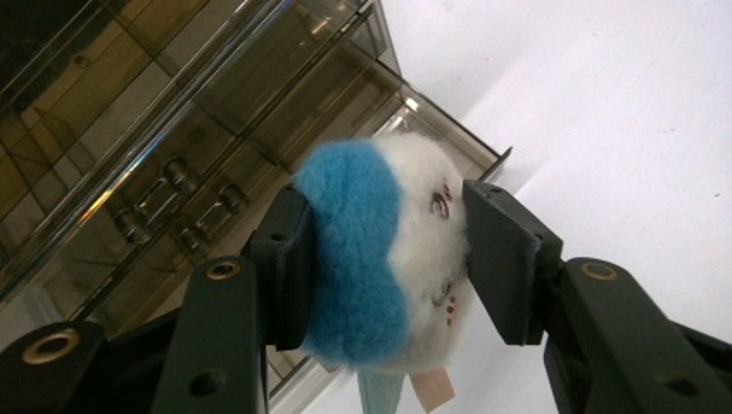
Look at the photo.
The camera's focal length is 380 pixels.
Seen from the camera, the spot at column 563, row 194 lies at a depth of 17.7 cm.
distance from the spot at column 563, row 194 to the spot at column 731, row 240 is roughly 6.7 cm
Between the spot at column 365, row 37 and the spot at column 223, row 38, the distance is 6.5 cm.
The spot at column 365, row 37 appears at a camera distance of 16.0 cm.
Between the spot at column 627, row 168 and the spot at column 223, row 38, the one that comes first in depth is the spot at column 223, row 38.
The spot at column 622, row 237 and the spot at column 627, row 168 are 3.3 cm apart.
